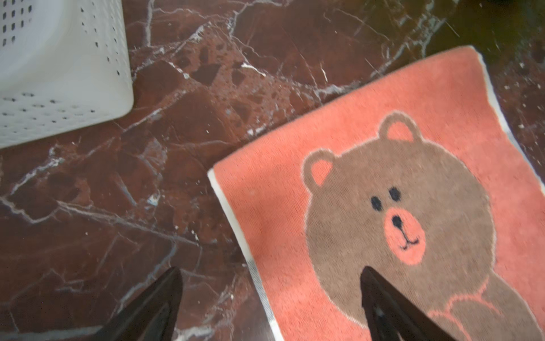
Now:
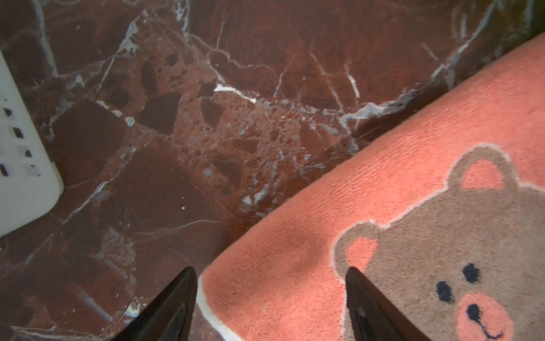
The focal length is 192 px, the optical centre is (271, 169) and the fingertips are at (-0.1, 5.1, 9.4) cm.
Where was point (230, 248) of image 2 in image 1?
[233, 154]
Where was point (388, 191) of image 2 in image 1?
[340, 132]
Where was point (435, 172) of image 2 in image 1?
[370, 125]
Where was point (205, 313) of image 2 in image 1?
[214, 187]
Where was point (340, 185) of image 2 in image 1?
[309, 124]
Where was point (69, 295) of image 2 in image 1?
[110, 182]
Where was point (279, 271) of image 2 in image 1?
[265, 169]
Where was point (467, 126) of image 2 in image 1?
[388, 99]
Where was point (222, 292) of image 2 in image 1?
[225, 178]
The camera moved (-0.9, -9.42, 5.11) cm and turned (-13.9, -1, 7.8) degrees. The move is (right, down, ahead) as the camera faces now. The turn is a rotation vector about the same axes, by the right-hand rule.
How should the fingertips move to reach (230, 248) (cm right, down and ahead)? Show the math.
Match in image 1: (233, 154)
Lens distortion: small
Corrected for the turn = (233, 154) rotated by (13.9, 1, -7.8) degrees = (230, 111)
Shift in y = 111 - 248 = -137 px
Pixels from centre = 111 - 169 = -58 px
Depth = (focal length * move down - pixels from centre * move ahead) / shift = (192 * (-9.42) - (-58) * 5.11) / (-137) = (-1808.64 - (-296.38)) / (-137) = -1512.26 / (-137) = 11.0 cm
Right of the camera ~ -2.3 cm
Down from the camera ~ 4.2 cm
Offset = (right, down, depth) - fingertips = (-2.3, 4.2, 11.0) - (-0.1, 5.1, 9.4) = (-2.2, -0.9, 1.6) cm
Between the fingers? no
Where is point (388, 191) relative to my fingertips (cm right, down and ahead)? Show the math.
Match in image 1: (340, 132)
Lens distortion: small
Corrected for the turn = (340, 132) rotated by (13.9, 1, -7.8) degrees = (341, 69)
Shift in y = 69 - 191 = -122 px
Pixels from centre = 69 - 169 = -100 px
Depth = (focal length * move down - pixels from centre * move ahead) / shift = (192 * (-9.42) - (-100) * 5.11) / (-122) = (-1808.64 - (-511)) / (-122) = -1297.64 / (-122) = 10.6 cm
Right of the camera = (x - centre x) * depth / focal length = (388 - 271) * 10.6 / 192 = 6.5 cm
Down from the camera = (y - centre y) * depth / focal length = (191 - 169) * 10.6 / 192 = 1.2 cm
Offset = (right, down, depth) - fingertips = (6.5, 1.2, 10.6) - (-0.1, 5.1, 9.4) = (6.6, -3.9, 1.2) cm
Between the fingers? no
